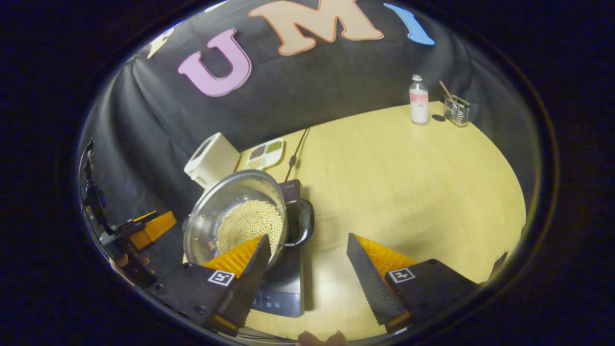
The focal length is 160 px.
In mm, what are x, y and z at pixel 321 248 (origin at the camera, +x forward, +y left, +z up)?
(271, -27, -158)

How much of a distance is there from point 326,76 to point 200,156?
53.0 cm

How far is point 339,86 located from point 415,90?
265 millimetres

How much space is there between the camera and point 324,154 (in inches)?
18.10

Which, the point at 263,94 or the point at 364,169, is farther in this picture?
the point at 263,94

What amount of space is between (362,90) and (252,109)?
0.42 metres

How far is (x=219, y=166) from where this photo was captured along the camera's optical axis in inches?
19.29

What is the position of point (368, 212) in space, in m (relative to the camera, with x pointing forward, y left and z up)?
(0.288, -0.122, -0.081)

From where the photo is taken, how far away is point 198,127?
0.48m

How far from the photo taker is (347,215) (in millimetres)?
301

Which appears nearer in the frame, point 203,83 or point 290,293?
point 290,293

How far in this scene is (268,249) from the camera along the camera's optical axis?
0.13 m

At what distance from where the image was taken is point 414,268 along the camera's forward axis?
0.203ft

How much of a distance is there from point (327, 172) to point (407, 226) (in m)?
0.25

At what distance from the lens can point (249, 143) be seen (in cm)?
61.0

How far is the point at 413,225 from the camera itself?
0.23 m

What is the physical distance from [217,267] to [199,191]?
72.6 centimetres

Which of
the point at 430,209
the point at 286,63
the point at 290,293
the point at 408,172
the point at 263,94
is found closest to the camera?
the point at 290,293

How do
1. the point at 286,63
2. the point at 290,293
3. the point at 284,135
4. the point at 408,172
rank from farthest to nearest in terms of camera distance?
1. the point at 284,135
2. the point at 286,63
3. the point at 408,172
4. the point at 290,293

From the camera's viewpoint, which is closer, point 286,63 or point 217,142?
point 286,63

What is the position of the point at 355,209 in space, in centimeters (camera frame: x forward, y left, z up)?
(30.3, -9.8, -7.7)

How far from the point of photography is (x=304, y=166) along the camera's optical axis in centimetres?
45.2

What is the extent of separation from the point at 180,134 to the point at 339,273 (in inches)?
30.30
